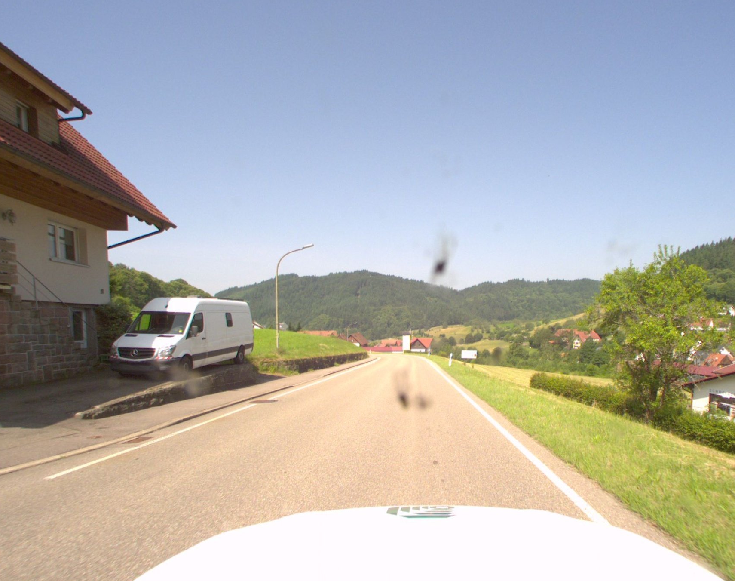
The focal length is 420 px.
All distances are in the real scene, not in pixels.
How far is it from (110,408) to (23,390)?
9.44 ft

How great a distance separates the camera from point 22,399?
995 centimetres

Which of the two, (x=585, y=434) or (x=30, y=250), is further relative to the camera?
(x=30, y=250)

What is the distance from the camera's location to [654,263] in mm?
17265

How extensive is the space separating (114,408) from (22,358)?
3.87m

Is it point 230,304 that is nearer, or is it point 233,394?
point 233,394

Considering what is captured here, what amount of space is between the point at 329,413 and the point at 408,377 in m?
11.1

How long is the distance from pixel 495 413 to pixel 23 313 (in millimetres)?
12296

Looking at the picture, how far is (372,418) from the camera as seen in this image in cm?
887

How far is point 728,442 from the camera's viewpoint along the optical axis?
55.3 feet

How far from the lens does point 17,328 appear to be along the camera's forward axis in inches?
462

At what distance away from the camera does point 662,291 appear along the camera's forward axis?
681 inches

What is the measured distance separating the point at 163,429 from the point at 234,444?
8.73 feet

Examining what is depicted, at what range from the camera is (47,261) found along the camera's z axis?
1402 centimetres

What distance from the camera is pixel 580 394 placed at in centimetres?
2928

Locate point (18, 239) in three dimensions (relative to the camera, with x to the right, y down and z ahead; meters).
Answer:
(-9.55, -1.27, 13.09)

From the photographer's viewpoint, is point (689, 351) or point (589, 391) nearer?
point (689, 351)

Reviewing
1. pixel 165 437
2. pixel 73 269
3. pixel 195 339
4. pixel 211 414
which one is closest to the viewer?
pixel 165 437

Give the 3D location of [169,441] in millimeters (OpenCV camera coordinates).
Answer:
(-3426, 2628, 7484)

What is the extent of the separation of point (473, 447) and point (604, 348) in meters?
13.4

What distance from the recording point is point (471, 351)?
3817 centimetres

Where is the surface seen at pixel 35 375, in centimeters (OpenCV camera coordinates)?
(-878, 233, 1207)

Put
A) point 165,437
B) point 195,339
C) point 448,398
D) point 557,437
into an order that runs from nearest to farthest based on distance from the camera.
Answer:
point 557,437
point 165,437
point 448,398
point 195,339
